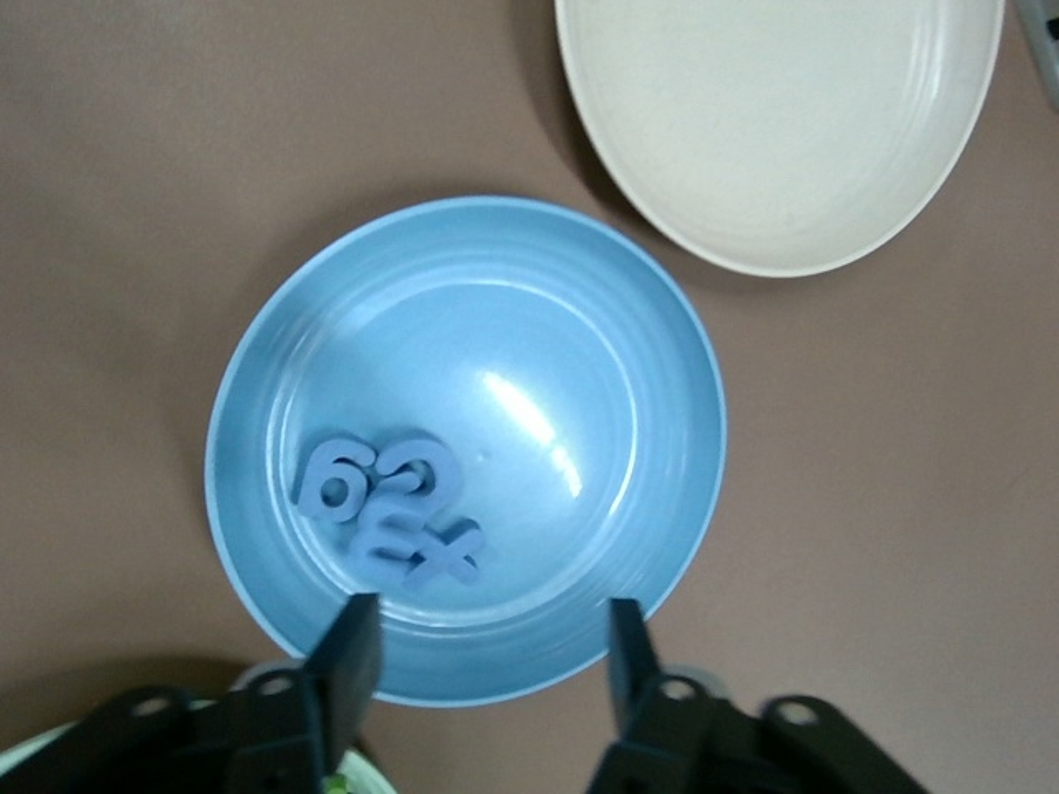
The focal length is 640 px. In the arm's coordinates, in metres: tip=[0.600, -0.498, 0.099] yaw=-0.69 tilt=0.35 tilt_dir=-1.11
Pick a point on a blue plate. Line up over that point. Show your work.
Blue plate: at (505, 330)
Spot straight below the gripper: (431, 512)
Offset right in the picture ≈ 0.034 m
Offset up in the picture ≈ 0.069 m
Picture right, in the arm's axes = (cos(yaw), sin(yaw)) = (cos(-0.69), sin(-0.69)) = (0.771, -0.637)
Picture up, in the arm's axes = (-sin(yaw), cos(yaw)) = (0.637, 0.771)
Move = offset right · picture right + offset up · picture up = 0.034 · (0.771, -0.637) + 0.069 · (0.637, 0.771) = (0.070, 0.032) m
New position = tip + move = (0.600, -0.498) + (0.070, 0.032) = (0.670, -0.466) m
Distance to move = √(0.070² + 0.032²) = 0.077 m
Lined up to begin with (within 0.02 m)? 0.077 ≥ 0.02, so no
